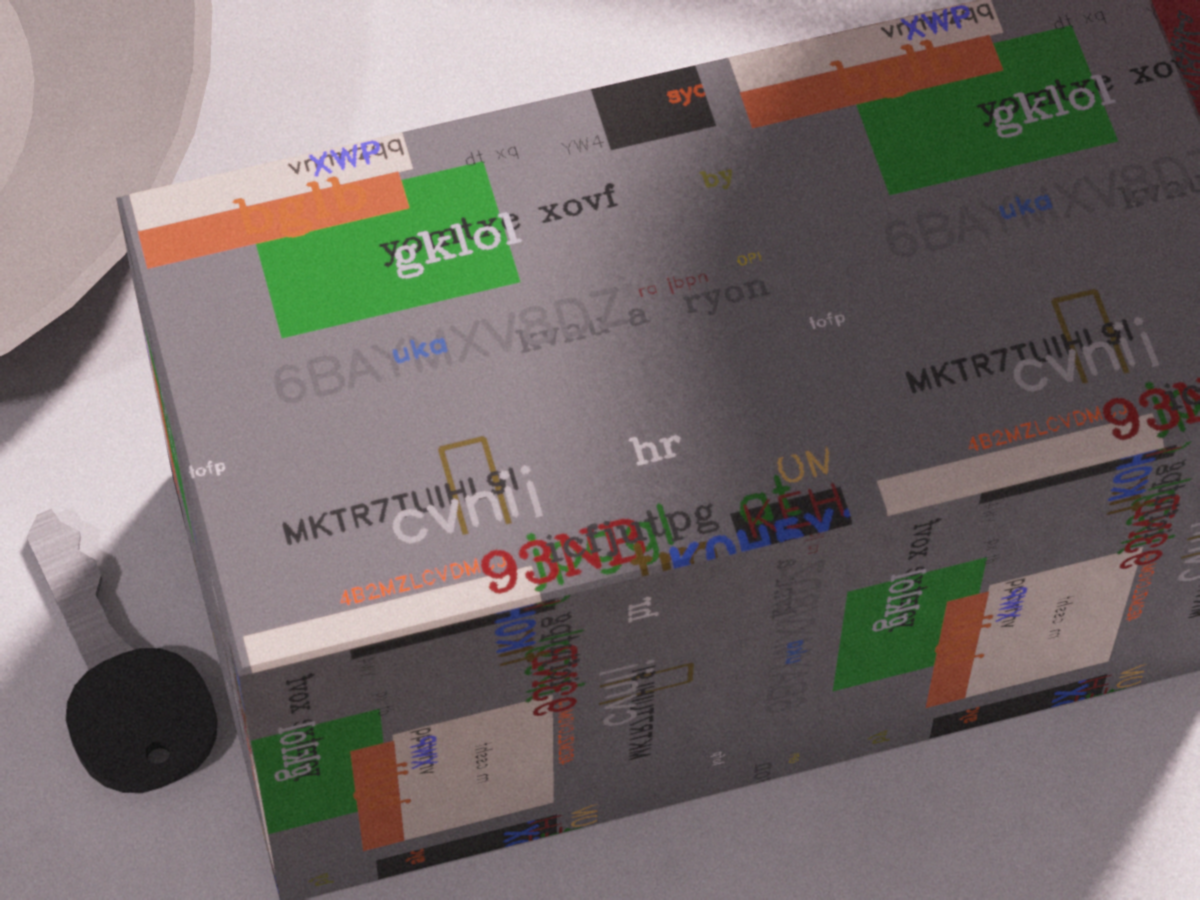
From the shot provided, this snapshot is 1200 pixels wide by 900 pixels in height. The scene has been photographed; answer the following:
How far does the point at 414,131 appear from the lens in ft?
1.87

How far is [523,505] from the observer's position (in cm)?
54.2

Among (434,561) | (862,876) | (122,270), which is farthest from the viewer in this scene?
(122,270)

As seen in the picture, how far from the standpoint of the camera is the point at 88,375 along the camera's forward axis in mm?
654

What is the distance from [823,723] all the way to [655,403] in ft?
0.26

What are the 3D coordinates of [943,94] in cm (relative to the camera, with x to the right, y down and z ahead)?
(5.2, -5.4, 57.5)

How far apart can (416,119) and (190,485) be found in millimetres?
152

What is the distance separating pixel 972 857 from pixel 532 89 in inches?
6.45

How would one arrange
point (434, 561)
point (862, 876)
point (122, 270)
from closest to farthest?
point (434, 561), point (862, 876), point (122, 270)

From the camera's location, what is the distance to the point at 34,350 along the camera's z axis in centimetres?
65.6

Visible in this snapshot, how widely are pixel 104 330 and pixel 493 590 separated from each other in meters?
0.15

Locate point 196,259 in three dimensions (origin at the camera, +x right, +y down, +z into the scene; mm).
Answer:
(-59, -28, 561)

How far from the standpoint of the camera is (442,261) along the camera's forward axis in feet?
1.84

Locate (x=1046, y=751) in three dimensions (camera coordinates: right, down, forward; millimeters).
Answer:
(73, 49, 623)

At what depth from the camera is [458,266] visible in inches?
22.06

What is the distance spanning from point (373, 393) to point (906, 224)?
8.3 cm

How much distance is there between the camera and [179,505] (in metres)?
0.64

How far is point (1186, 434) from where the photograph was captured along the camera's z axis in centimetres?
54.8

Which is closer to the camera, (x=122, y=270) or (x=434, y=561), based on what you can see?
(x=434, y=561)

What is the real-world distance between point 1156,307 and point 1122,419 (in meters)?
0.02

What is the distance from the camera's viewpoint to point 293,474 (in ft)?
1.78

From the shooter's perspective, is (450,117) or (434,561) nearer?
(434,561)
